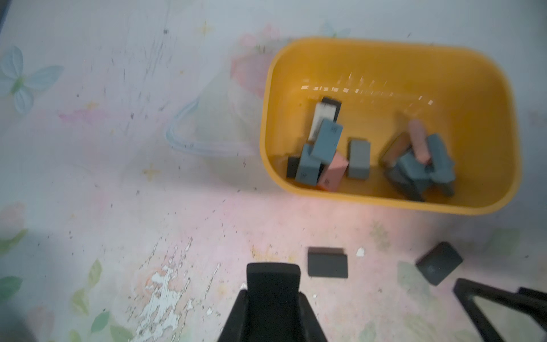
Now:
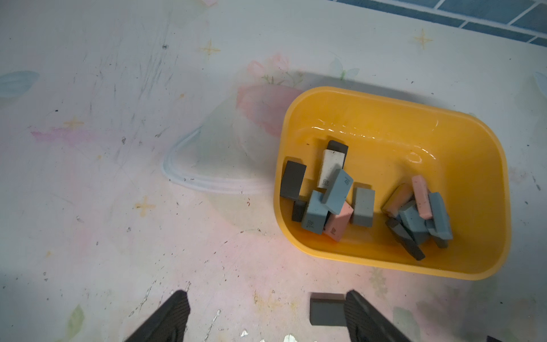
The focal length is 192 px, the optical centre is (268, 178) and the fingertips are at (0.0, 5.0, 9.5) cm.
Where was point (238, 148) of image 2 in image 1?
[233, 113]
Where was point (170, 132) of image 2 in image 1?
[172, 105]
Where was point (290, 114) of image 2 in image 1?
[272, 67]
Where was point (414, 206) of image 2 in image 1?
[411, 151]
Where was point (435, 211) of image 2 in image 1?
[433, 153]
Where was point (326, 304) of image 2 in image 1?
[324, 256]
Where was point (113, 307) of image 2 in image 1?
[125, 261]
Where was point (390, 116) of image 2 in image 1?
[380, 61]
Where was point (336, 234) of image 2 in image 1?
[330, 185]
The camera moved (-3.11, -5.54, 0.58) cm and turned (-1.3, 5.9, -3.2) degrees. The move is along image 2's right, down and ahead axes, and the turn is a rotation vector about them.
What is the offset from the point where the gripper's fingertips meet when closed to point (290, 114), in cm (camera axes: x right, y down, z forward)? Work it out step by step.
Same point in image 1: (272, 67)
Lens distortion: small
With the camera's turn undone = (272, 67) rotated by (1.3, -5.9, 3.2) degrees = (259, 61)
Parallax in y = 61 − 114 = -53 px
Pixels from centre = 61 − 178 = -117 px
Depth = (focal length × move down − pixels from centre × move ahead) / parallax = (192 × (-5.54) − (-117) × 0.58) / (-53) = (-1063.68 − (-67.86)) / (-53) = -995.82 / (-53) = 18.8 cm
Right of the camera ≈ 2.1 cm
Down from the camera ≈ -5.9 cm
Offset = (right, down, depth) − fingertips = (2.1, -5.9, 18.8) − (0.0, 5.0, 9.5) = (2.1, -10.9, 9.3) cm
Would the fingertips close on that exact spot? no
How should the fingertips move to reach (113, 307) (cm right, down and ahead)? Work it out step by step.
Same point in image 1: (125, 261)
Lens distortion: small
With the camera's turn undone = (125, 261) rotated by (1.3, -5.9, 3.2) degrees = (88, 254)
Parallax in y = 254 − 307 = -53 px
Pixels from centre = 254 − 178 = 76 px
Depth = (focal length × move down − pixels from centre × move ahead) / parallax = (192 × (-5.54) − 76 × 0.58) / (-53) = (-1063.68 − 44.08) / (-53) = -1107.76 / (-53) = 20.9 cm
Right of the camera ≈ -17.1 cm
Down from the camera ≈ 13.1 cm
Offset = (right, down, depth) − fingertips = (-17.1, 13.1, 20.9) − (0.0, 5.0, 9.5) = (-17.1, 8.1, 11.4) cm
Would the fingertips close on that exact spot? no
